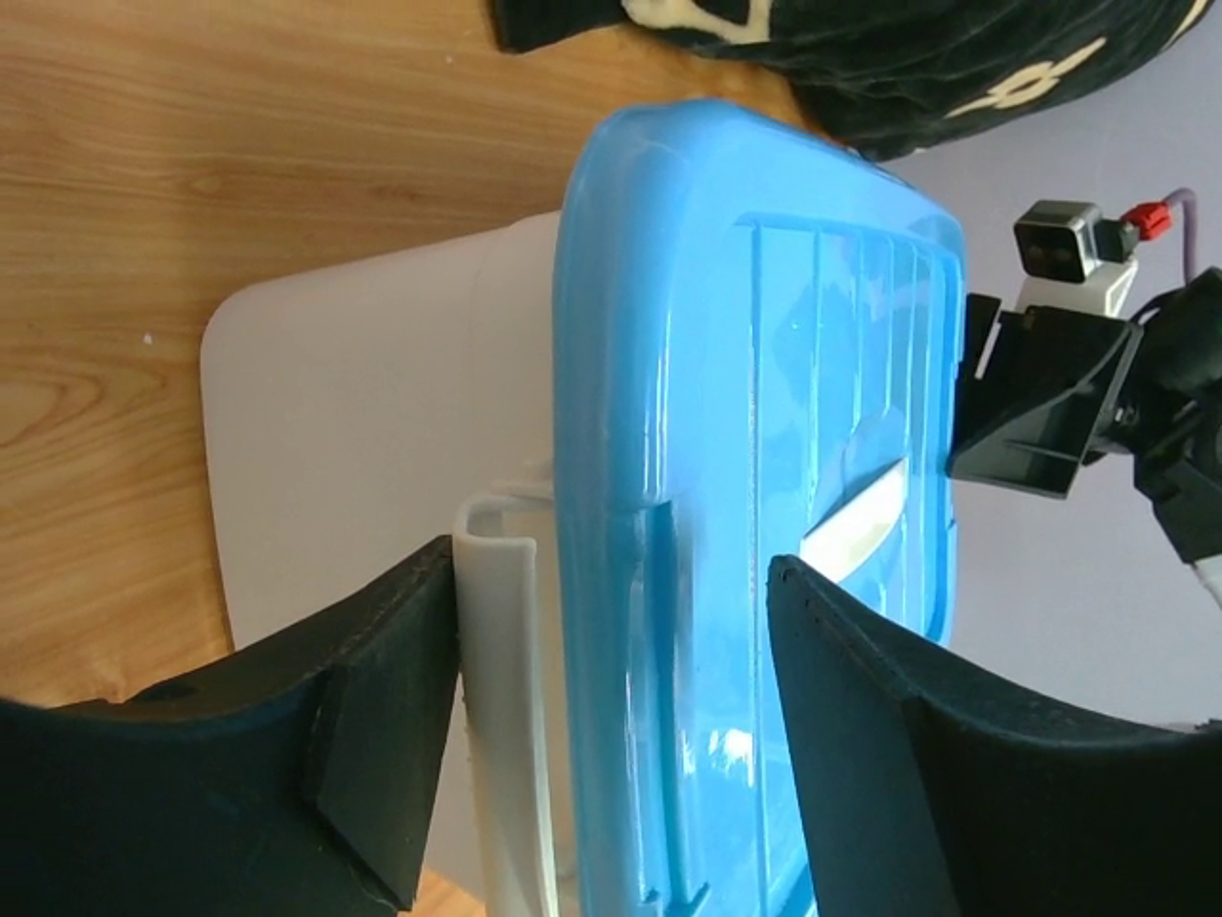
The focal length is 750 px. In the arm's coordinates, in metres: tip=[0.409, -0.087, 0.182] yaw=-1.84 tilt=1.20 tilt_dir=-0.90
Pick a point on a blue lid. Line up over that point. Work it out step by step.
Blue lid: at (757, 300)
Spot straight below the gripper: (619, 558)
Offset right in the image ≈ 0.038 m
Offset up in the image ≈ 0.057 m
Image right, in the arm's axes = (cos(yaw), sin(yaw)) = (cos(-1.84), sin(-1.84)) = (-0.266, -0.964)
Image up, in the arm's axes = (-sin(yaw), cos(yaw)) = (0.964, -0.266)
Move = offset right × image right + offset up × image up = 0.038 × (-0.266, -0.964) + 0.057 × (0.964, -0.266) = (0.045, -0.052) m
Goal = tip + move = (0.409, -0.087) + (0.045, -0.052) = (0.454, -0.139) m
Length of the move = √(0.045² + (-0.052)²) = 0.069 m
Lined up before moving (within 0.02 m)? 0.069 ≥ 0.02, so no
